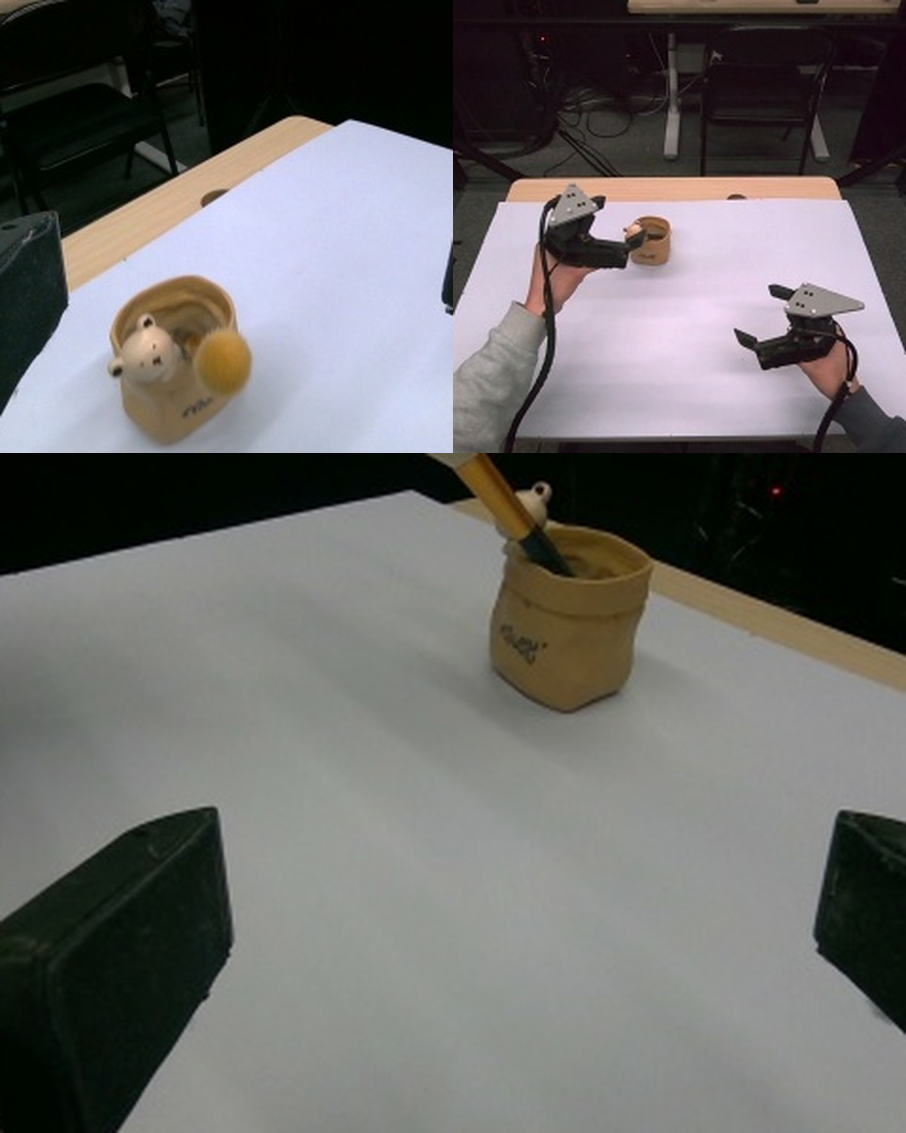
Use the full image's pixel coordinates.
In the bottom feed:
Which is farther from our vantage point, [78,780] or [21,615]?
[21,615]

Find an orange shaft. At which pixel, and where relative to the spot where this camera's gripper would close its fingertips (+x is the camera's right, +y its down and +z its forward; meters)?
(494, 482), offset (0.007, -0.148, 0.163)

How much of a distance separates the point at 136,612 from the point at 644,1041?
1.370ft

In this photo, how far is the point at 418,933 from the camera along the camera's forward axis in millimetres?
232

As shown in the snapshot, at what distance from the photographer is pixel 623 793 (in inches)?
11.40

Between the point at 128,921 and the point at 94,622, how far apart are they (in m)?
0.430

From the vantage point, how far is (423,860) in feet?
0.850

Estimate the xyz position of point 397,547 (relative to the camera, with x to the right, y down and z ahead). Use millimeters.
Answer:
(-47, -209, 526)

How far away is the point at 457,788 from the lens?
0.293m

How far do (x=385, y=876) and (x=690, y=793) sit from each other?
0.148 m

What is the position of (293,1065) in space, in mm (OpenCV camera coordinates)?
(-50, 86, 194)

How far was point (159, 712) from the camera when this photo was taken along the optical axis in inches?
13.41

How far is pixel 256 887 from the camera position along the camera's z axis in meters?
0.248

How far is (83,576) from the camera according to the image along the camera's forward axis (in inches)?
18.59

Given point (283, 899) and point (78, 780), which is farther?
point (78, 780)

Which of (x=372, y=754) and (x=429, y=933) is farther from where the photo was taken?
(x=372, y=754)

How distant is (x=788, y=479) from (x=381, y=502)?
1575 millimetres

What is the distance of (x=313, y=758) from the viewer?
0.310 m
